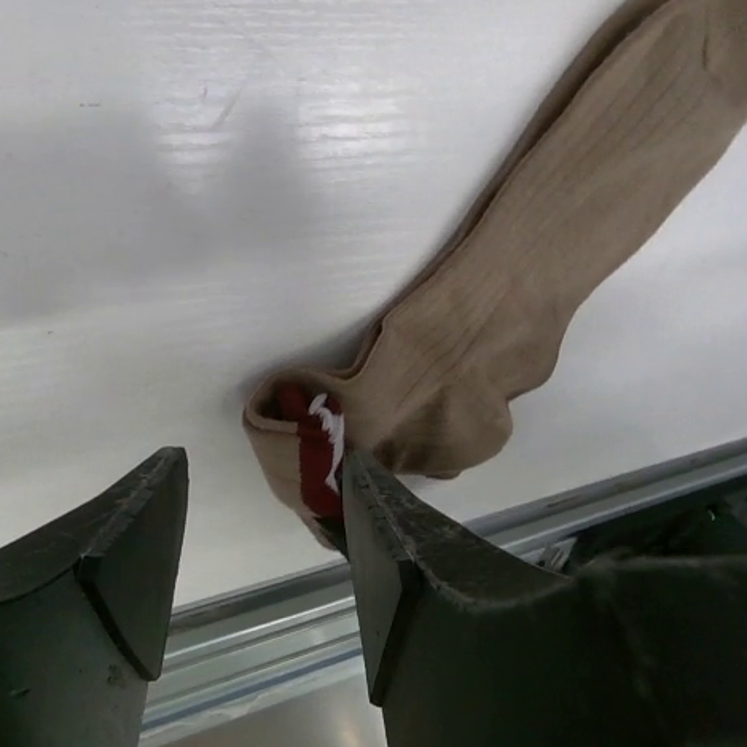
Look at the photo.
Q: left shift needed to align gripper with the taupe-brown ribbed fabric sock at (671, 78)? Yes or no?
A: No.
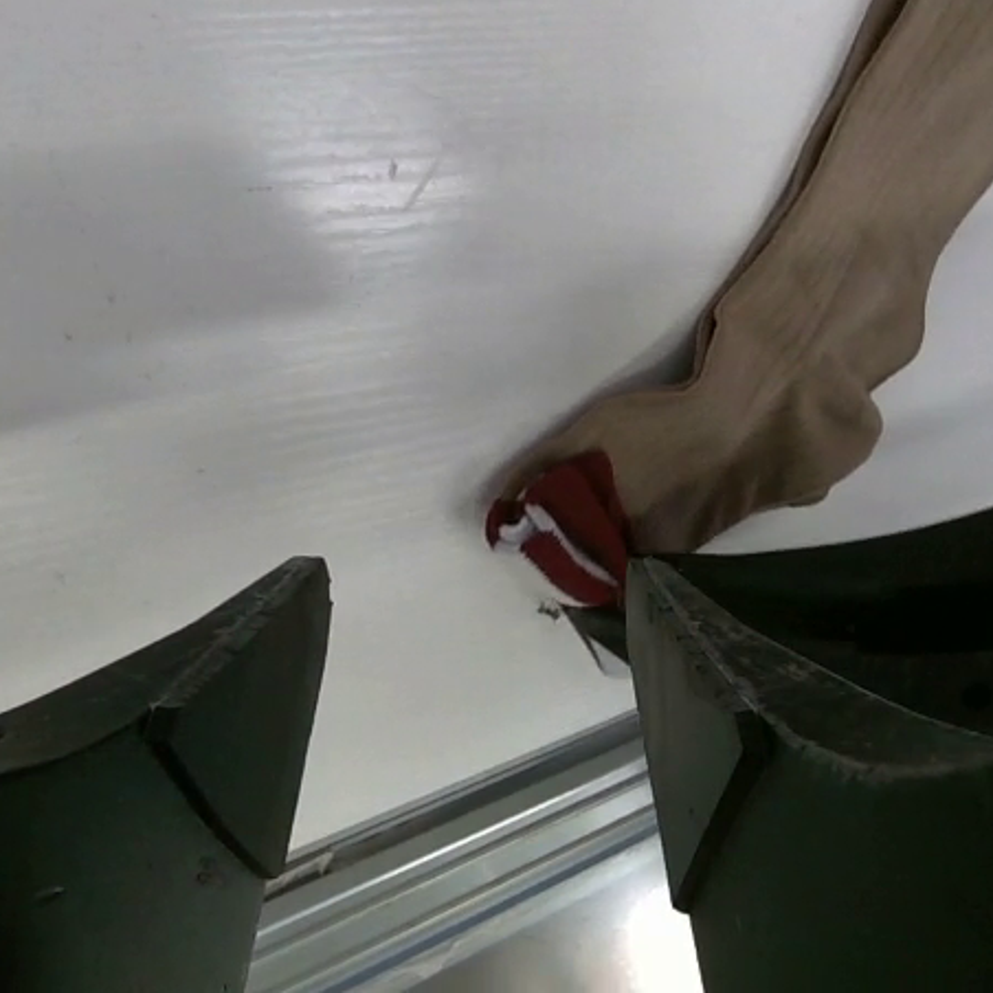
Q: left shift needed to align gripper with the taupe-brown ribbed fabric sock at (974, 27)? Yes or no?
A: No.
